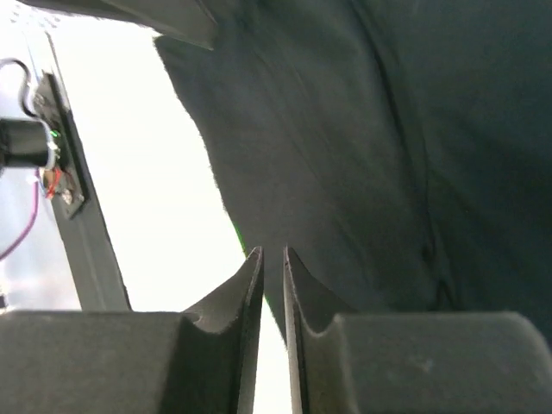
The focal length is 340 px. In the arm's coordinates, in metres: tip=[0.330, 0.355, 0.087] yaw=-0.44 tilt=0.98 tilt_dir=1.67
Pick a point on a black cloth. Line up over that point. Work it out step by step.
Black cloth: pixel (376, 131)
Where the gripper would land: (344, 236)
Error right in the image ≈ 0.019 m
Error up in the image ≈ 0.060 m
Image right, in the arm's axes = (cos(yaw), sin(yaw)) = (cos(-0.44), sin(-0.44)) = (0.905, -0.426)
Image up, in the arm's axes = (-sin(yaw), cos(yaw)) = (0.426, 0.905)
Move = error right × image right + error up × image up = 0.019 × (0.905, -0.426) + 0.060 × (0.426, 0.905) = (0.043, 0.046) m
New position = tip + move = (0.330, 0.355) + (0.043, 0.046) = (0.373, 0.401) m
Distance to move = √(0.043² + 0.046²) = 0.063 m
Lined up before moving (within 0.02 m)? 0.063 ≥ 0.02, so no
